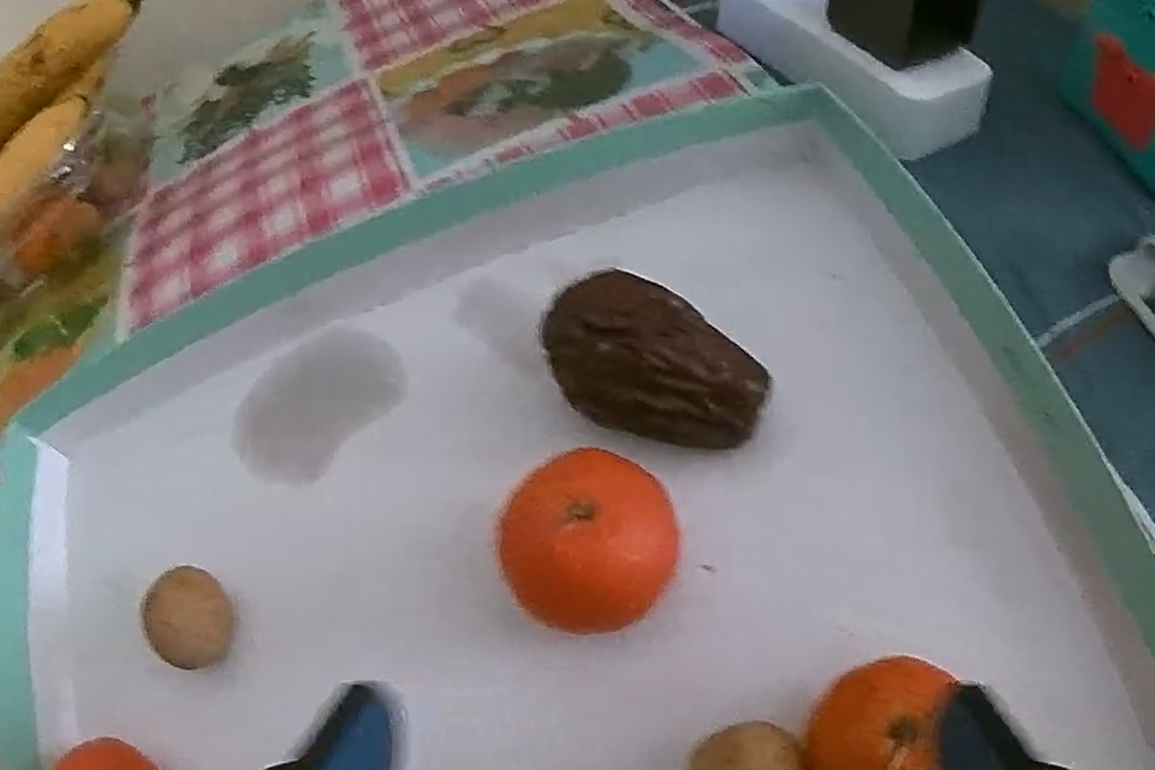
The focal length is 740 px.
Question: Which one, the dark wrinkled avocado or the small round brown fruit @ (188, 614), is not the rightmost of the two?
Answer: The small round brown fruit.

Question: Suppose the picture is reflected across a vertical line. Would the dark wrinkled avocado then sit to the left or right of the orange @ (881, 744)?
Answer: Right.

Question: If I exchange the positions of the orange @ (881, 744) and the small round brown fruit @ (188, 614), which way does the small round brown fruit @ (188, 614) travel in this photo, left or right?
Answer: Right.

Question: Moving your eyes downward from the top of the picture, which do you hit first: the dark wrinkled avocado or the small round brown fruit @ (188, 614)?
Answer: The dark wrinkled avocado.

